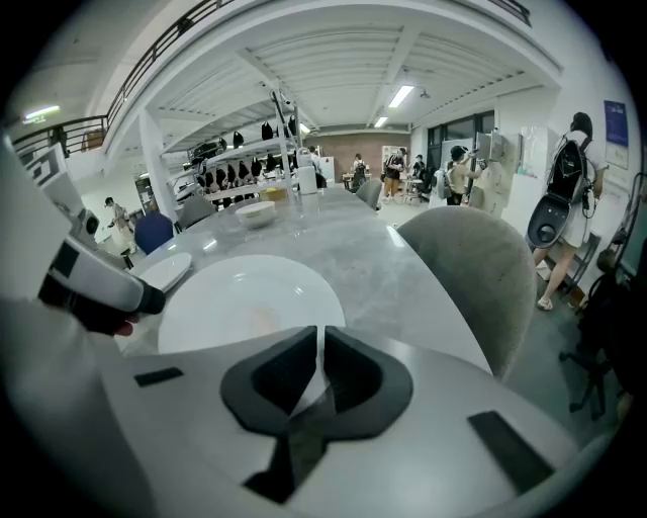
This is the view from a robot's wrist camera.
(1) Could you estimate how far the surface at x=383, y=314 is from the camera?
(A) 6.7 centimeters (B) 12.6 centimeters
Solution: B
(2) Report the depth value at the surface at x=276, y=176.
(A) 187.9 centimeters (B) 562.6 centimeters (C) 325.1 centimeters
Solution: A
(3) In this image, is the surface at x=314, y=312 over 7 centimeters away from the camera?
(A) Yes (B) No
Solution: A
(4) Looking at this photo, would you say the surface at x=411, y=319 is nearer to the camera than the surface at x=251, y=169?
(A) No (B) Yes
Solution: B
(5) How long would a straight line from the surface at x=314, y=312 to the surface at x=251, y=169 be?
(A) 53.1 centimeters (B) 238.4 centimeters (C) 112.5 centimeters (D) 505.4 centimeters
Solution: B
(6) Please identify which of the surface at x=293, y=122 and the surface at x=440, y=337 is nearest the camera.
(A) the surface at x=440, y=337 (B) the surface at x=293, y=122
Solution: A
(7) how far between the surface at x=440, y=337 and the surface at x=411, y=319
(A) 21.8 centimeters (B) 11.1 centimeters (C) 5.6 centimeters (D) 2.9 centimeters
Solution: D
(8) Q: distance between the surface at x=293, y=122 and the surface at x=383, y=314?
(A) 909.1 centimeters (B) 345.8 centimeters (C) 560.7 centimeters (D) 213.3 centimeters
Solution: D
